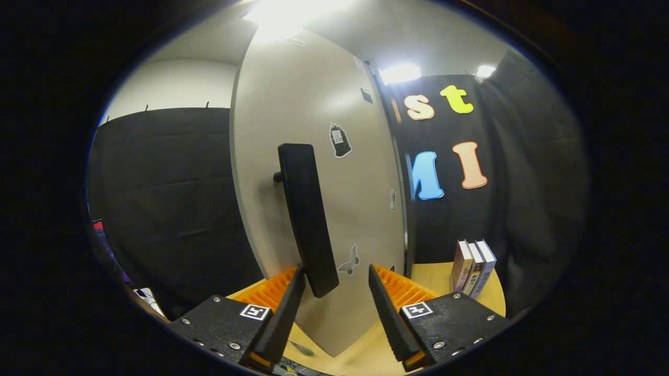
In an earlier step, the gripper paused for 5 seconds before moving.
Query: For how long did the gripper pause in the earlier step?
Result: 5 seconds
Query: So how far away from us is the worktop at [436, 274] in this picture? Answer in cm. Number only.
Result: 61.6
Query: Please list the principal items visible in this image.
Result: Pale door with black handle, stickers, gripper fingers, books, colourful letters, dark curtains, wooden surface
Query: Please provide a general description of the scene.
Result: A two-fingered gripper with orange pads is positioned before a pale, door-like panel that bears a long black handle and several stickers. Dark fabric covers the surrounding walls, and large colourful letters are displayed on the right. A few upright books rest on a light wooden surface below the letters.
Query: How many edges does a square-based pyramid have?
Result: Eight edges
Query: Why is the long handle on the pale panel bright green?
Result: The long handle on the pale panel is black, not bright green.
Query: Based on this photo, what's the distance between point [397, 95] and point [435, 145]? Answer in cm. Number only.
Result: 47.6
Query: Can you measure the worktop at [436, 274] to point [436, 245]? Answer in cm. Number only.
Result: 31.2
